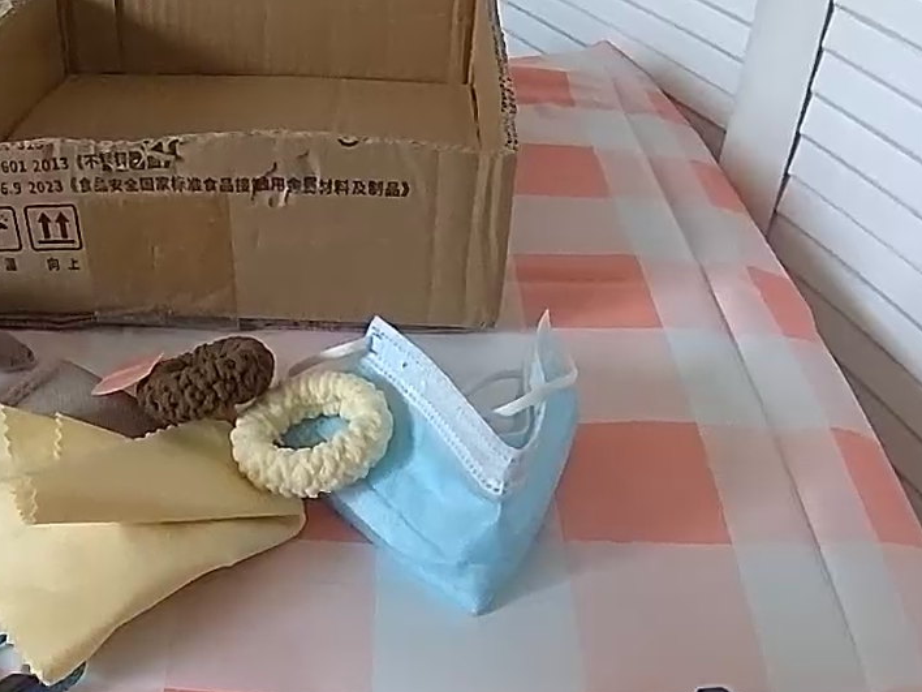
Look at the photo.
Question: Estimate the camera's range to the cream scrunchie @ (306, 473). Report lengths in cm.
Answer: 27.4 centimetres

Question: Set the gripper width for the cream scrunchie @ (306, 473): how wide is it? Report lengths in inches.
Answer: 1.8 inches

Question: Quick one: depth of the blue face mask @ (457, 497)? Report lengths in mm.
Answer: 263 millimetres

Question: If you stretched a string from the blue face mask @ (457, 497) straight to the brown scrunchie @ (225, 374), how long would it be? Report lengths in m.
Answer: 0.077 metres

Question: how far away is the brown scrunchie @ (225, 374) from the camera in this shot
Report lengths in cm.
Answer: 28.1 centimetres

